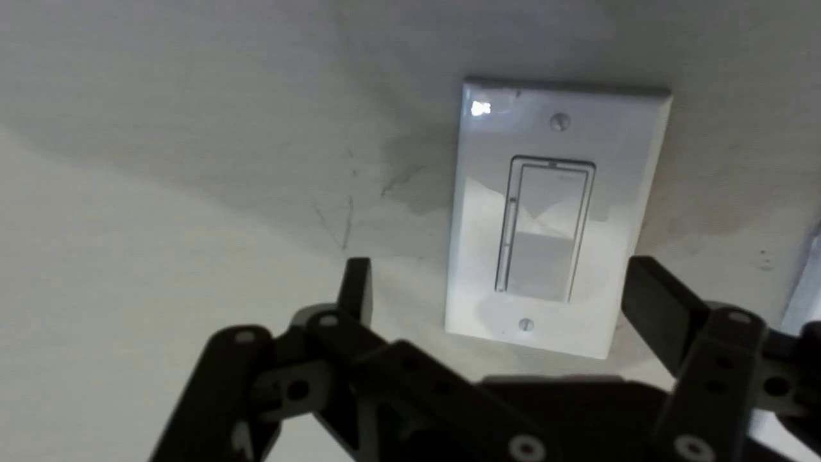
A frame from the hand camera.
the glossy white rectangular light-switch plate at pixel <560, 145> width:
3.0in.
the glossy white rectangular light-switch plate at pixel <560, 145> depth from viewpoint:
7.4in.
